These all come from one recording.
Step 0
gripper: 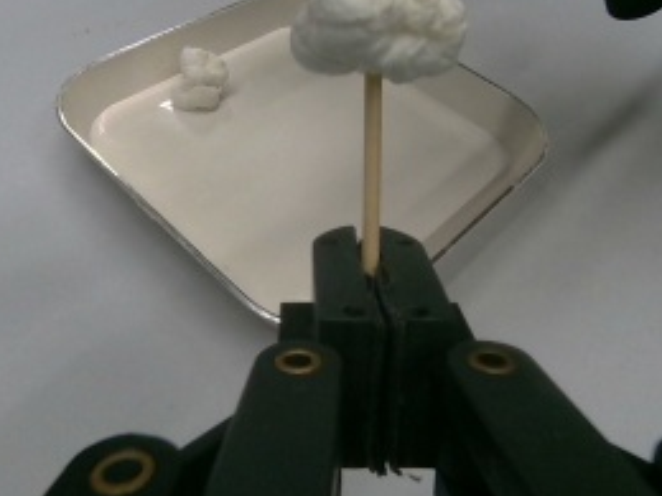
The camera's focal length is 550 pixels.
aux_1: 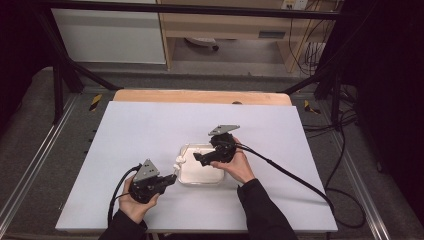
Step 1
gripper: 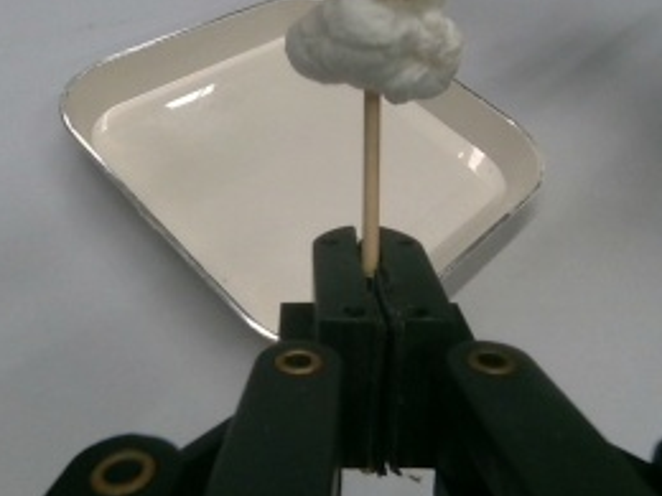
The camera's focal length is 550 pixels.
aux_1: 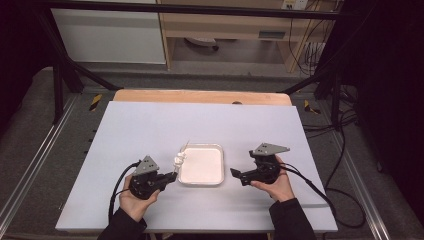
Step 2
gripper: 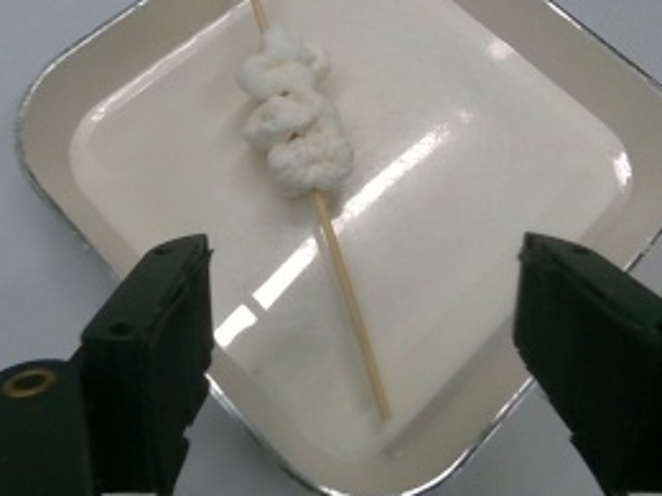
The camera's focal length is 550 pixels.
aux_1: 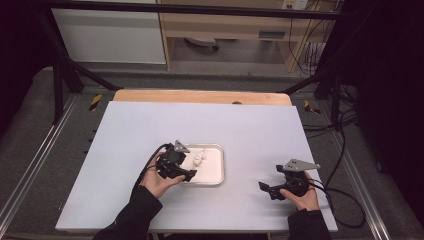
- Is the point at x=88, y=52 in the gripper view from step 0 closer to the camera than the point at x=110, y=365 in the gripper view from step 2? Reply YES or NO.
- NO
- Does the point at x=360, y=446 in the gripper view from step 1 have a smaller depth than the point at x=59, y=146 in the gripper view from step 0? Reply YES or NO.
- YES
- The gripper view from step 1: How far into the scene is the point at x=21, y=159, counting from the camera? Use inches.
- 7.8in
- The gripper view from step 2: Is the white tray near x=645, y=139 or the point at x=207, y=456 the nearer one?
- the point at x=207, y=456
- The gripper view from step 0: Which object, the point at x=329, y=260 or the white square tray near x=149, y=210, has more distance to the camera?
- the white square tray near x=149, y=210
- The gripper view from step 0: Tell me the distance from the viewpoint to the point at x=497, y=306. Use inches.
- 7.6in
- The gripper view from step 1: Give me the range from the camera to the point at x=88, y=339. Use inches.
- 6.5in
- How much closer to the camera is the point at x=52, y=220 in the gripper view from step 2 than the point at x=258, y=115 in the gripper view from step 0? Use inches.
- 3.0in
